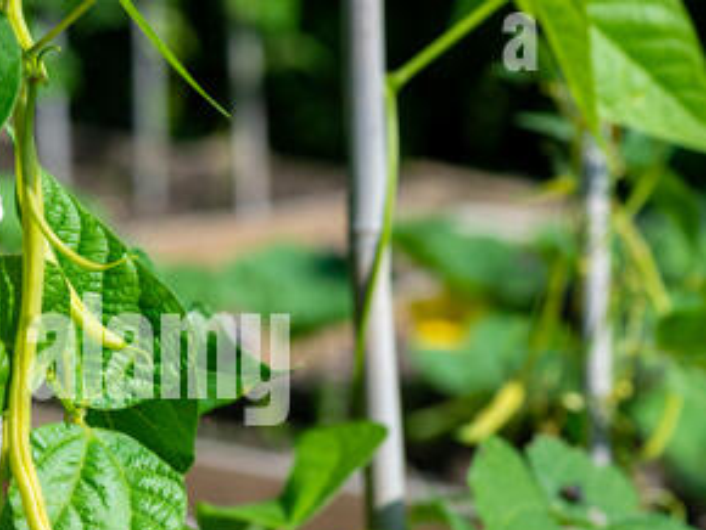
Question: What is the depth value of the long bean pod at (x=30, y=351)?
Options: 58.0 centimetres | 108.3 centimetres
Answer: 58.0 centimetres

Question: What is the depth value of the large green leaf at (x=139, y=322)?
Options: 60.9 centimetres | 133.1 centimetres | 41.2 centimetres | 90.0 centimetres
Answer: 60.9 centimetres

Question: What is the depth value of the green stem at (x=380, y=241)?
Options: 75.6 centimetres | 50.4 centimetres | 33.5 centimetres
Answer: 75.6 centimetres

